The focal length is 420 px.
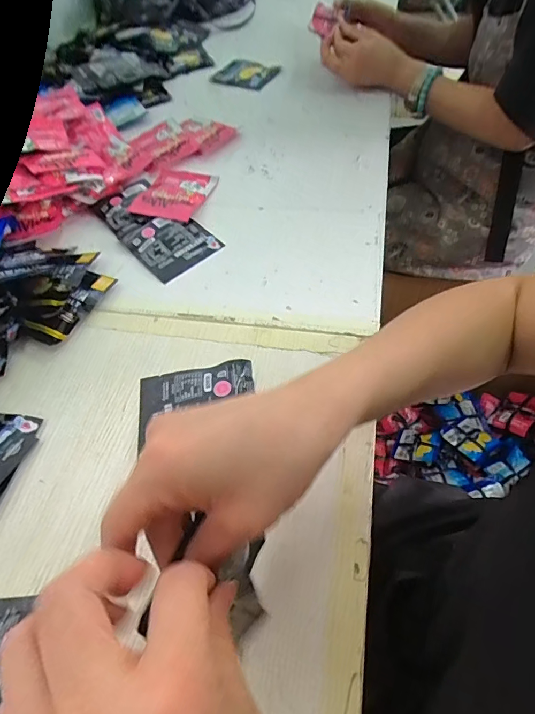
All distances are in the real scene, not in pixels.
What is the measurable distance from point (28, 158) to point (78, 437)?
15.29 inches

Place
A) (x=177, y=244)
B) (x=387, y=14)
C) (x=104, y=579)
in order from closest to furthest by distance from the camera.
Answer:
(x=104, y=579), (x=177, y=244), (x=387, y=14)

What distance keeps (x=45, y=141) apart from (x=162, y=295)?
1.008 ft

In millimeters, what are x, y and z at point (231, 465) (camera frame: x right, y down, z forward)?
(-15, 46, 178)

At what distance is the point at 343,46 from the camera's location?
69.5cm

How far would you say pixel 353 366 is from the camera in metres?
0.227

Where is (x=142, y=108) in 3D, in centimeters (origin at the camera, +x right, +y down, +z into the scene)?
(-20.4, -40.4, 68.9)

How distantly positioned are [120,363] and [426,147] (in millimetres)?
682

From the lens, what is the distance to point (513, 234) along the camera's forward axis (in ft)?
2.378

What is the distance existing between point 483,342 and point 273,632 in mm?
238

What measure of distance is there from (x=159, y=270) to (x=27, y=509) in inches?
10.89

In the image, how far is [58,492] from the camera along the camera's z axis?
348mm

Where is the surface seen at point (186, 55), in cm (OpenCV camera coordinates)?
(-15.5, -58.1, 81.6)

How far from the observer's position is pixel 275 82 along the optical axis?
74.6 cm

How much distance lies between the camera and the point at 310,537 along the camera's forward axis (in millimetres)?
308

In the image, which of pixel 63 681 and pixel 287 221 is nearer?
pixel 63 681

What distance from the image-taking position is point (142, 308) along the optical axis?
45.8cm

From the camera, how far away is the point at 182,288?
0.466m

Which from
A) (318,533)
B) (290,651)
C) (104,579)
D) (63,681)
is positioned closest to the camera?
(63,681)

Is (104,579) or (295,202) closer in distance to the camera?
(104,579)

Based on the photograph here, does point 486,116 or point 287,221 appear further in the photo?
point 486,116

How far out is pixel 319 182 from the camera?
55.4 cm

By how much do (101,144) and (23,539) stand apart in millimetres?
570
